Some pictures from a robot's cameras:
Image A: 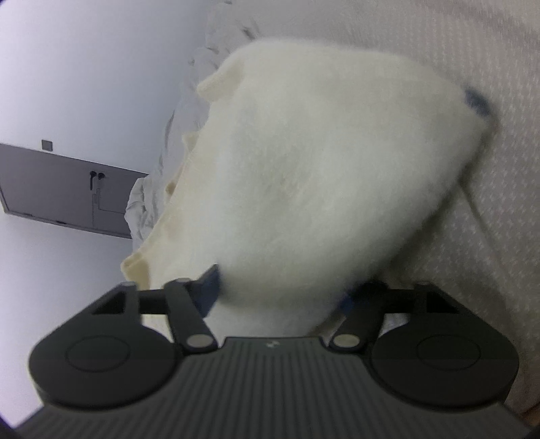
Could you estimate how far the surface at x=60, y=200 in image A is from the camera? Approx. 147.7 centimetres.
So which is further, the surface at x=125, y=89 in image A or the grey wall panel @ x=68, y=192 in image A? The grey wall panel @ x=68, y=192 in image A.
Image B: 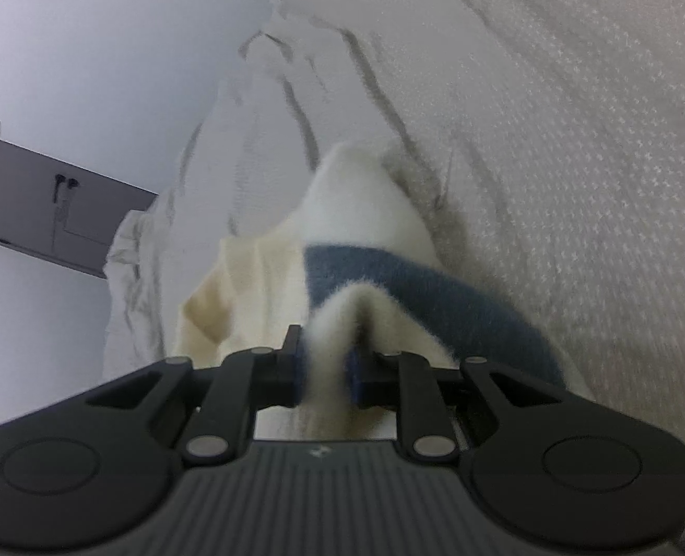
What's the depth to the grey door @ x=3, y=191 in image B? Approx. 129.5 centimetres.
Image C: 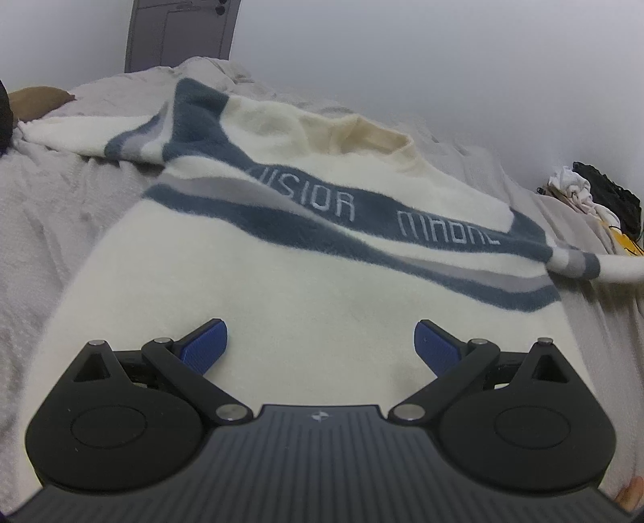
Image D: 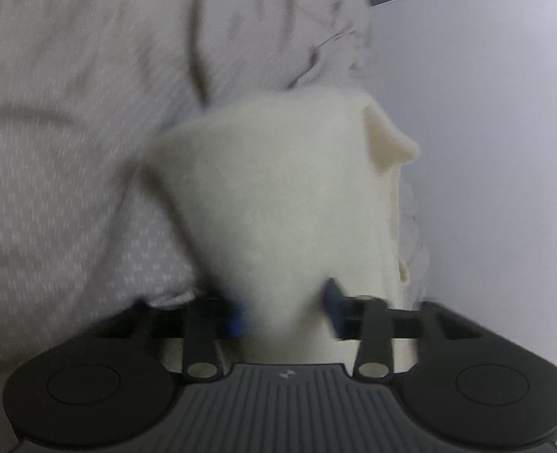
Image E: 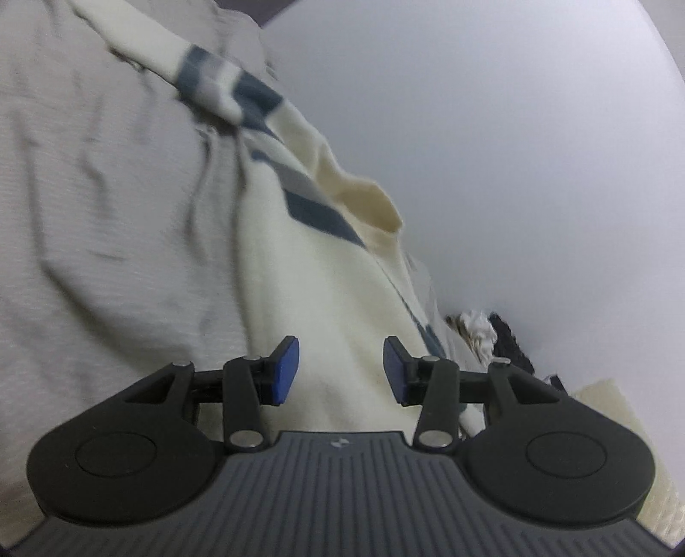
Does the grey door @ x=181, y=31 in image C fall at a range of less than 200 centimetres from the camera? Yes.
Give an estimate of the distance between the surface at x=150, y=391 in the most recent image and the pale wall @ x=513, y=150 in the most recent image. Approx. 138.2 centimetres.
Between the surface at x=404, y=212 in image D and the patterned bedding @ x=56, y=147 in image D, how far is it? Approx. 73.1 centimetres.
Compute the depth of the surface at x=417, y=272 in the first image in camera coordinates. Approx. 10.4 centimetres.
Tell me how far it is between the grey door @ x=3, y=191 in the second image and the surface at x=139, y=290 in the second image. Approx. 141.2 centimetres.
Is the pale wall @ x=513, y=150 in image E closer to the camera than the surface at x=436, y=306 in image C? No.
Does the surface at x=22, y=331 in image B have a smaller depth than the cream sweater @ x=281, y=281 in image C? No.
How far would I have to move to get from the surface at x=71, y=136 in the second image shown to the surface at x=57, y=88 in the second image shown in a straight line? Approx. 23.4 centimetres.
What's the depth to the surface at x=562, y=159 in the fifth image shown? Approx. 107.6 centimetres.
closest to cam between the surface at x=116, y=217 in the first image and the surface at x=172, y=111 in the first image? The surface at x=172, y=111 in the first image.
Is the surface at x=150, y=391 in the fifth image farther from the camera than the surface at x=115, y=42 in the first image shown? No.
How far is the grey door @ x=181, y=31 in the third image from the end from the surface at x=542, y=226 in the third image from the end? Approx. 186.5 centimetres.
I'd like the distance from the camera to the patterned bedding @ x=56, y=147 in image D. Approx. 9.6 centimetres.
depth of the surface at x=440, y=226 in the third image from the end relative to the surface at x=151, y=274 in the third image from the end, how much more Approx. 18.0 centimetres.
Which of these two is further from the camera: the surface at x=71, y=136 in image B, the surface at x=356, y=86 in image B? The surface at x=71, y=136 in image B.
